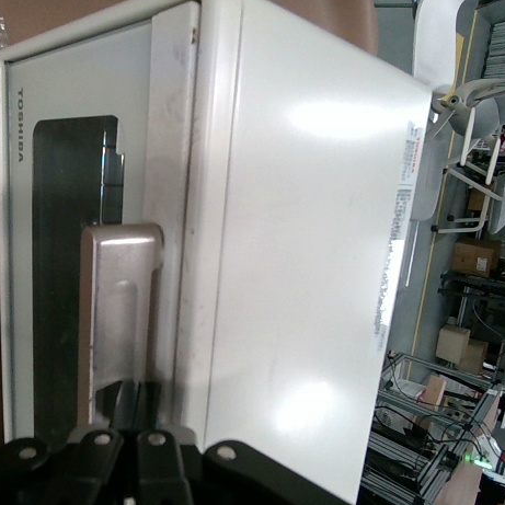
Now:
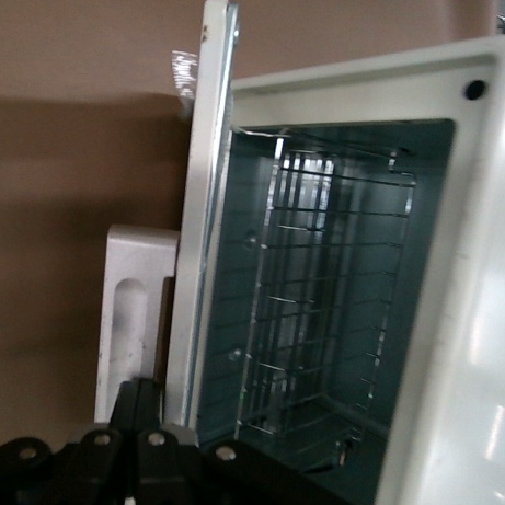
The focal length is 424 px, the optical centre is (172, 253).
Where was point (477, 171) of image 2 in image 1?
[194, 132]
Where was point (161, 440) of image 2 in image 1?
on the gripper
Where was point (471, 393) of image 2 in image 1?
[240, 379]
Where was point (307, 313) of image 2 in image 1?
hidden
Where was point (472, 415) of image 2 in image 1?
[248, 401]
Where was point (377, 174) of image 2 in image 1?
hidden
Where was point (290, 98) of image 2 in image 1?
[61, 59]
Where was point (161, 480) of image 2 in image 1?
on the gripper
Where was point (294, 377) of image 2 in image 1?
hidden
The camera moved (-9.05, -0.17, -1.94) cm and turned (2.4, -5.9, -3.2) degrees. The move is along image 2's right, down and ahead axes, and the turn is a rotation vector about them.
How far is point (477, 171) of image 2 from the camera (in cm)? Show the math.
In image 1: (194, 132)
Lens distortion: small
Corrected for the turn = (194, 132) rotated by (-2.4, 5.9, 3.2) degrees = (244, 152)
Parallax in x = 244 - 477 = -233 px
Pixels from centre = 244 - 172 = 72 px
Depth = (focal length * move right - pixels from centre * move ahead) / parallax = (424 * (-9.05) - 72 * (-1.94)) / (-233) = (-3837.2 - (-139.68)) / (-233) = -3697.52 / (-233) = 15.9 cm
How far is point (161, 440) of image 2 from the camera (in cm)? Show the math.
In image 1: it moves with the camera, so can't triangulate
Estimated depth: about 10.6 cm
